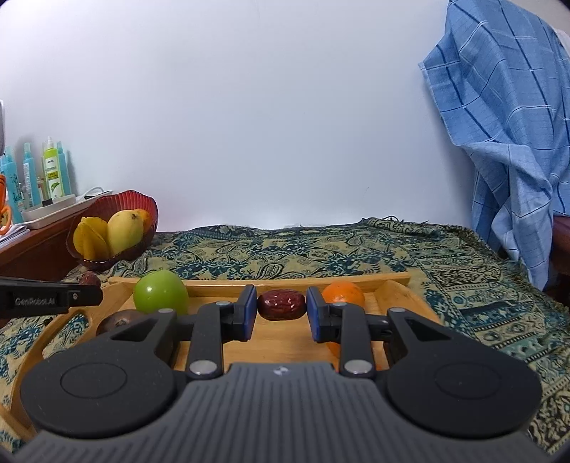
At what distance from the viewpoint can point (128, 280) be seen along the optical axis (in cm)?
30.6

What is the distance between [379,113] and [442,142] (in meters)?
0.18

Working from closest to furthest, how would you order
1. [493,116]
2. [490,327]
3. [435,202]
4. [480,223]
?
[490,327] → [493,116] → [480,223] → [435,202]

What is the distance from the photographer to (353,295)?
0.730ft

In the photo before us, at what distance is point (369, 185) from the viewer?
60.8 cm

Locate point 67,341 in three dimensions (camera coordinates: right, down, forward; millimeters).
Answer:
(-251, 134, 214)

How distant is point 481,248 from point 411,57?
46.7cm

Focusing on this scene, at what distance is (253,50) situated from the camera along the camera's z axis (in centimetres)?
53.0

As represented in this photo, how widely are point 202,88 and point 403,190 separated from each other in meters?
0.56

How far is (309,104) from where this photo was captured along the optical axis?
1.852ft

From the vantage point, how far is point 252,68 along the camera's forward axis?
1.791 ft

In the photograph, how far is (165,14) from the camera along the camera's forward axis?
0.50 meters

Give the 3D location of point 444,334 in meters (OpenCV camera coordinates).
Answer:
(0.051, 0.034, 0.067)

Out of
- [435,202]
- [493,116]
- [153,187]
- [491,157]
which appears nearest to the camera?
[491,157]

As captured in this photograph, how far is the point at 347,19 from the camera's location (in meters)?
0.48

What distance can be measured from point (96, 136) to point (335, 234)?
73.3 cm

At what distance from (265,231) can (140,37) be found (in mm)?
652

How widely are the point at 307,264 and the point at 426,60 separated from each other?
532mm

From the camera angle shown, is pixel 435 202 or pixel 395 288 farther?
pixel 435 202

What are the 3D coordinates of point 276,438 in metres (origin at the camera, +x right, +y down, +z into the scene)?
(-0.001, 0.037, 0.036)

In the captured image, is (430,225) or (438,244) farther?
(430,225)

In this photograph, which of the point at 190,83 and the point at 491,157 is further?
the point at 190,83

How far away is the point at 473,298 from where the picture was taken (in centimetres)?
24.6
